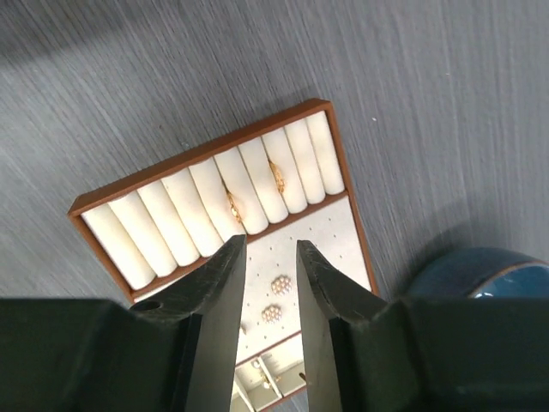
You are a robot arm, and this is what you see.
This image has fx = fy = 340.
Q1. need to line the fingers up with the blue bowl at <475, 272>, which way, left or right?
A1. Right.

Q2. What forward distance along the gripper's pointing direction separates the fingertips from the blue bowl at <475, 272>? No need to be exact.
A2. 4 centimeters.

